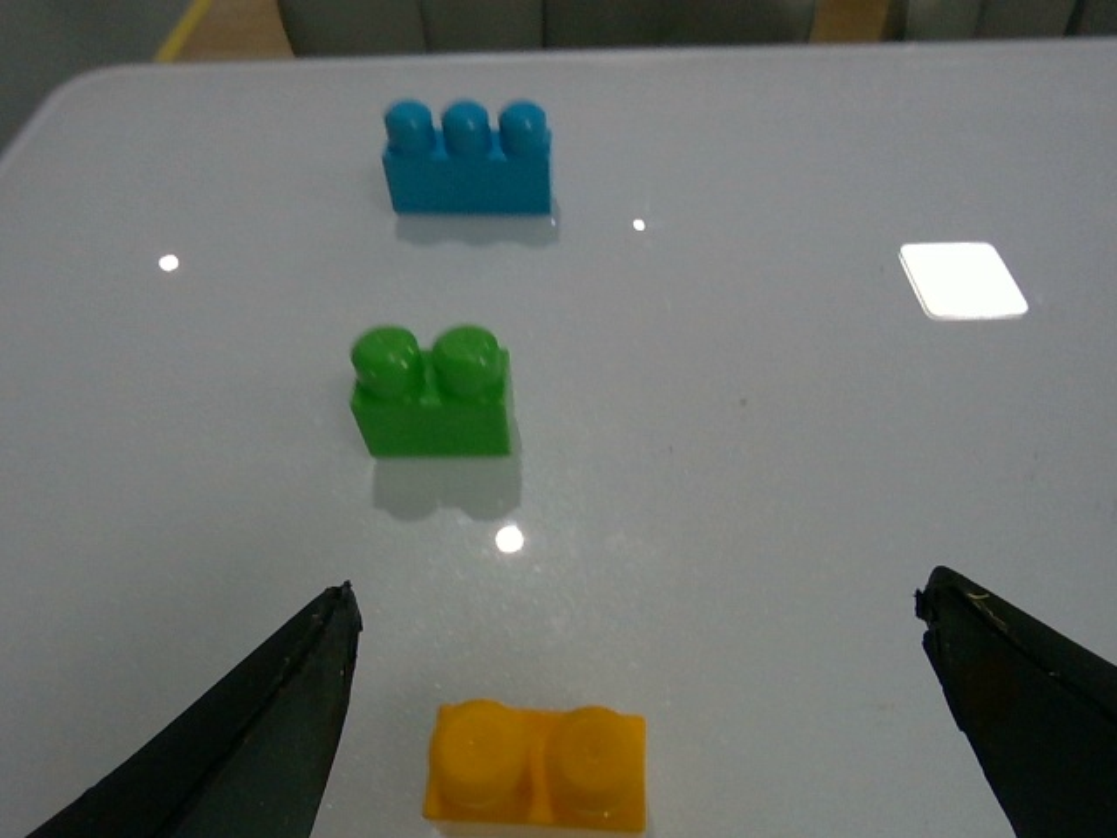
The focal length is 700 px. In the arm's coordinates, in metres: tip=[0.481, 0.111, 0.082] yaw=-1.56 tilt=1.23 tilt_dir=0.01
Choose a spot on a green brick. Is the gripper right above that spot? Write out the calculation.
Green brick: at (431, 395)
Going straight down, the gripper lands at: (580, 770)
Offset right in the picture ≈ -0.059 m
Offset up in the picture ≈ 0.145 m
Picture right, in the arm's axes = (cos(yaw), sin(yaw)) = (cos(-1.56), sin(-1.56)) = (0.011, -1.000)
Picture up, in the arm's axes = (-sin(yaw), cos(yaw)) = (1.000, 0.011)
Move = offset right × picture right + offset up × picture up = -0.059 × (0.011, -1.000) + 0.145 × (1.000, 0.011) = (0.144, 0.061) m
Target = tip + move = (0.481, 0.111) + (0.144, 0.061) = (0.625, 0.172) m
Distance to move = √(0.144² + 0.061²) = 0.156 m
Lined up (within 0.02 m)? 0.156 ≥ 0.02, so no
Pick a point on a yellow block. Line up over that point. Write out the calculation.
Yellow block: at (538, 765)
Going straight down, the gripper lands at: (580, 770)
Offset right in the picture ≈ -0.011 m
Offset up in the picture ≈ 0.003 m
Picture right, in the arm's axes = (cos(yaw), sin(yaw)) = (cos(-1.56), sin(-1.56)) = (0.011, -1.000)
Picture up, in the arm's axes = (-sin(yaw), cos(yaw)) = (1.000, 0.011)
Move = offset right × picture right + offset up × picture up = -0.011 × (0.011, -1.000) + 0.003 × (1.000, 0.011) = (0.003, 0.011) m
Target = tip + move = (0.481, 0.111) + (0.003, 0.011) = (0.484, 0.122) m
Distance to move = √(0.003² + 0.011²) = 0.011 m
Already lined up (within 0.02 m)? 0.011 < 0.02, so yes
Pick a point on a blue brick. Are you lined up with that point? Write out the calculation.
Blue brick: at (466, 157)
Going straight down, the gripper lands at: (580, 770)
Offset right in the picture ≈ -0.062 m
Offset up in the picture ≈ 0.321 m
Picture right, in the arm's axes = (cos(yaw), sin(yaw)) = (cos(-1.56), sin(-1.56)) = (0.011, -1.000)
Picture up, in the arm's axes = (-sin(yaw), cos(yaw)) = (1.000, 0.011)
Move = offset right × picture right + offset up × picture up = -0.062 × (0.011, -1.000) + 0.321 × (1.000, 0.011) = (0.320, 0.066) m
Target = tip + move = (0.481, 0.111) + (0.320, 0.066) = (0.801, 0.177) m
Distance to move = √(0.320² + 0.066²) = 0.327 m
Lined up (within 0.02 m)? 0.327 ≥ 0.02, so no
